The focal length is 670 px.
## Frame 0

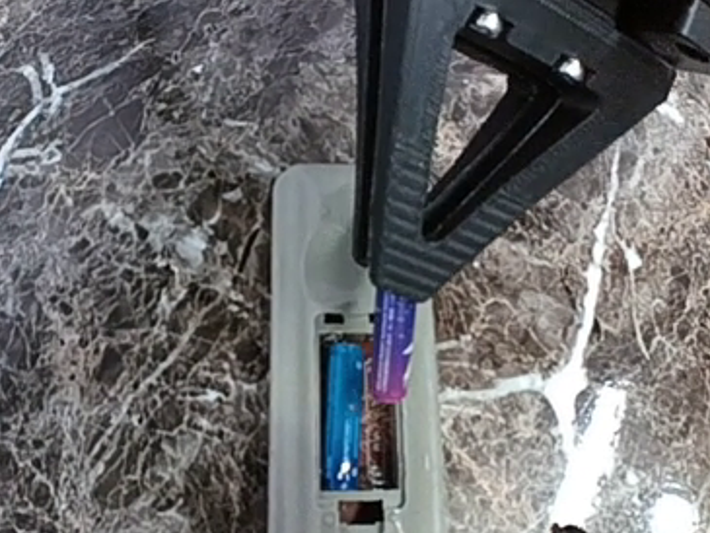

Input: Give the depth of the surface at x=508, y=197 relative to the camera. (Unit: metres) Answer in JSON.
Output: {"answer_m": 0.144}
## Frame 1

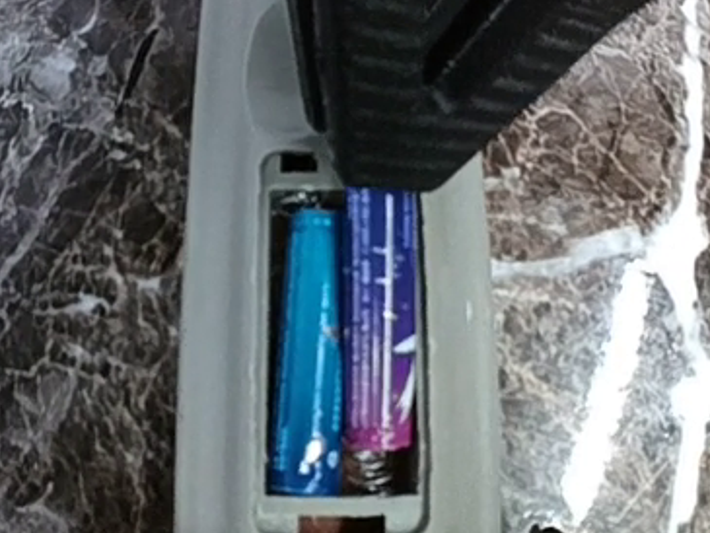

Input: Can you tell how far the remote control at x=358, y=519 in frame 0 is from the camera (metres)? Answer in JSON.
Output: {"answer_m": 0.171}
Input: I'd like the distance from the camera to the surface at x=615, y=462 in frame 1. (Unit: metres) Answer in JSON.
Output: {"answer_m": 0.113}
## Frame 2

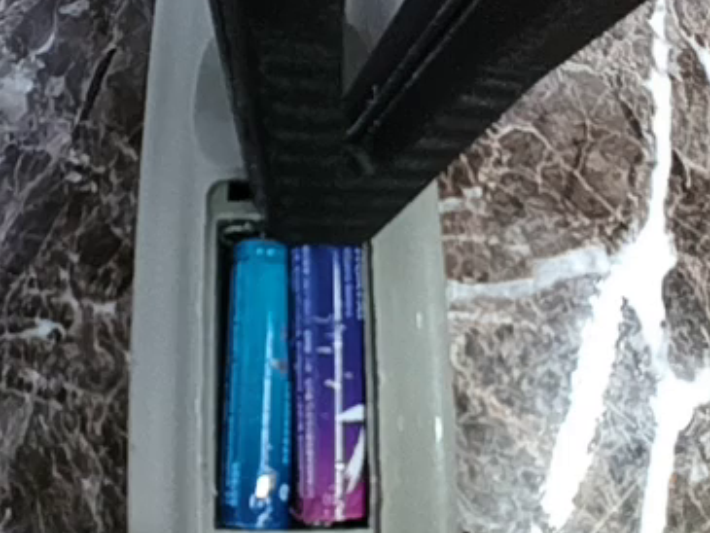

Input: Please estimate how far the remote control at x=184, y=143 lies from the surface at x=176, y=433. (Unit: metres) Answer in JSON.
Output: {"answer_m": 0.044}
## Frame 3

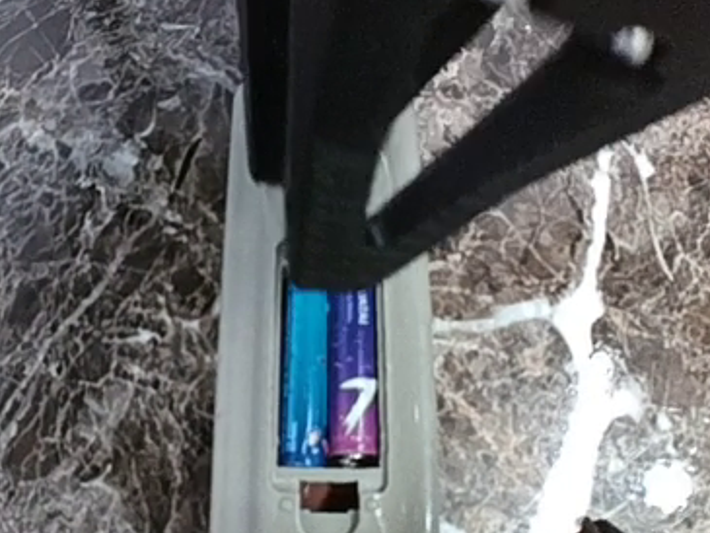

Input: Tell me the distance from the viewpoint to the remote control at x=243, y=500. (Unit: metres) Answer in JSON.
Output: {"answer_m": 0.130}
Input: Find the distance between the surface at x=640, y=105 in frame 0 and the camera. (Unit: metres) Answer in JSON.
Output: {"answer_m": 0.133}
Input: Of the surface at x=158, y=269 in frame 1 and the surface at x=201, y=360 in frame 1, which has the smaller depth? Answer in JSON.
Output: {"answer": "surface at x=201, y=360 in frame 1"}
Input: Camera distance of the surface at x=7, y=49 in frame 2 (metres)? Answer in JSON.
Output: {"answer_m": 0.125}
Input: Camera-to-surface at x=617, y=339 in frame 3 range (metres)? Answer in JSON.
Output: {"answer_m": 0.173}
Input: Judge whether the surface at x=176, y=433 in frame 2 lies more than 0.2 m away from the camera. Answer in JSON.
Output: {"answer": false}
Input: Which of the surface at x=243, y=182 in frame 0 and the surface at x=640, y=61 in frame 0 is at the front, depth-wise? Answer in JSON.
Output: {"answer": "surface at x=640, y=61 in frame 0"}
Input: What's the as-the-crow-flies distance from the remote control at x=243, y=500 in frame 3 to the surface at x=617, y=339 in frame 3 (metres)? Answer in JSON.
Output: {"answer_m": 0.107}
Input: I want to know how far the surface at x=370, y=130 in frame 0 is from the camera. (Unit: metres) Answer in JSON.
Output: {"answer_m": 0.153}
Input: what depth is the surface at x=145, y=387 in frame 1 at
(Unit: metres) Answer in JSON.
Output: {"answer_m": 0.111}
